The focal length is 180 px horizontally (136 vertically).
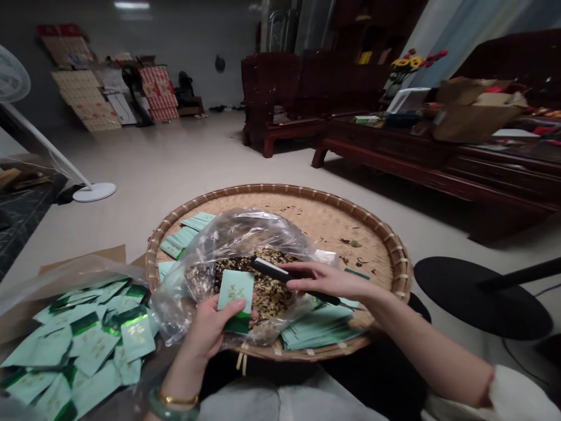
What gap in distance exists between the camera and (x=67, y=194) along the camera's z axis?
1218mm

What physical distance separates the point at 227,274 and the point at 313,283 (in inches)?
5.46

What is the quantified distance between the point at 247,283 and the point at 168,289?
0.592 feet

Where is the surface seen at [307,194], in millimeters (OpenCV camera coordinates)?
(95, -84, 761)

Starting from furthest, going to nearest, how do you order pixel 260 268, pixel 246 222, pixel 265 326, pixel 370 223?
pixel 370 223 → pixel 246 222 → pixel 265 326 → pixel 260 268

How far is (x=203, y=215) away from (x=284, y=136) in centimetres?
173.0

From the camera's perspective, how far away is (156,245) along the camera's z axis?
472mm

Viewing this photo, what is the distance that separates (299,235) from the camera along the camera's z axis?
0.467 metres

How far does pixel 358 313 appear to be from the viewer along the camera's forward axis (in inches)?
16.33

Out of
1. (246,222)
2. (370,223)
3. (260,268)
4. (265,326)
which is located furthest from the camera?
(370,223)

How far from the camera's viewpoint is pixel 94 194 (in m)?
1.251

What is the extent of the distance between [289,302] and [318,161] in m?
1.770

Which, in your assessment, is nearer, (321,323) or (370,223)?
(321,323)

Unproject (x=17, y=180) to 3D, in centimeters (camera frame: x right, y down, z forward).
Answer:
(-229.8, -35.6, 106.7)

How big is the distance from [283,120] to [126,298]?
2155 millimetres

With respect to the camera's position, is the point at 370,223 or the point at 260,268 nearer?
the point at 260,268

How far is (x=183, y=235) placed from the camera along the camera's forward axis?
1.723 ft

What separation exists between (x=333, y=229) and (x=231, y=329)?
48.4 centimetres

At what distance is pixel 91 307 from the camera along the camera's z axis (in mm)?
367

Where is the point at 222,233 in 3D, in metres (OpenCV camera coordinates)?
(-0.158, 0.084, 0.471)

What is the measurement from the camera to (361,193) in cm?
181.0

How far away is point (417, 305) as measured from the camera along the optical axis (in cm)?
49.4
